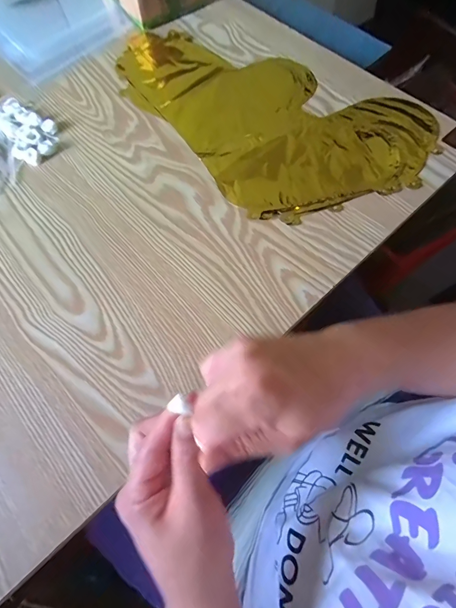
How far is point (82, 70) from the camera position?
522 mm

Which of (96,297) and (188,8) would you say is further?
(188,8)

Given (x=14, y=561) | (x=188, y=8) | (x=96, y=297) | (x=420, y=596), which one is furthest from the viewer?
(x=188, y=8)

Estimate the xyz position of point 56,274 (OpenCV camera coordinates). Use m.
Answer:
(-0.191, -0.033, 0.382)

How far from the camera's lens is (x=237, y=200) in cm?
40.4

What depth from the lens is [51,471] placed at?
0.990ft

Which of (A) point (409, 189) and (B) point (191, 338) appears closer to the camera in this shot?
(B) point (191, 338)

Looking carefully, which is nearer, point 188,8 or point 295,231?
point 295,231

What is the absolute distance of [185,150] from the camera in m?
0.44

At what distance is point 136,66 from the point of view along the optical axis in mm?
513

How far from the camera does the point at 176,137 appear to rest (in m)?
0.45

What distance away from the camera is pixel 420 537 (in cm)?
21.2

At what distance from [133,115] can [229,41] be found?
205 millimetres

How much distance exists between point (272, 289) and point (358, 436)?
16.7cm

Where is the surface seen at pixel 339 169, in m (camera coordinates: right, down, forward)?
(0.136, -0.164, 0.416)

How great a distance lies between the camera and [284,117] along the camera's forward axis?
1.472 ft

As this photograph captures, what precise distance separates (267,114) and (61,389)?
40.9 centimetres

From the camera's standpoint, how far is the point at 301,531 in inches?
11.71

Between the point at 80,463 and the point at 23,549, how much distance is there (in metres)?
0.07

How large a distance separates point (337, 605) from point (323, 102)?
1.745 feet

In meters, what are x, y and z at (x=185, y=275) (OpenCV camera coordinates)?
(-0.046, -0.030, 0.372)

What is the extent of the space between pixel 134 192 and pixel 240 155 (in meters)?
0.14

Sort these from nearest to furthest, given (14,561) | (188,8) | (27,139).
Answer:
(14,561) < (27,139) < (188,8)
